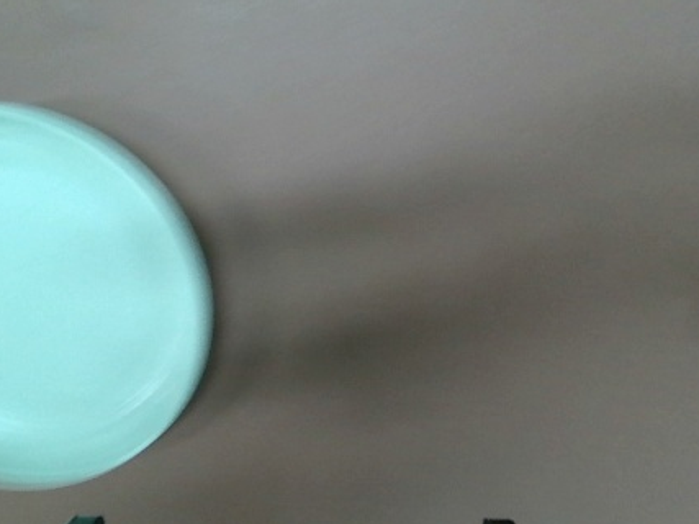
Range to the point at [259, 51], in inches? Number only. 12
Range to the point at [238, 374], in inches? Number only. 14
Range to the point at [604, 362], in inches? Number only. 14
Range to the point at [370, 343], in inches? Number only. 14
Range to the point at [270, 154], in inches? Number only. 13
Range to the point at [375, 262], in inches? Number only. 13
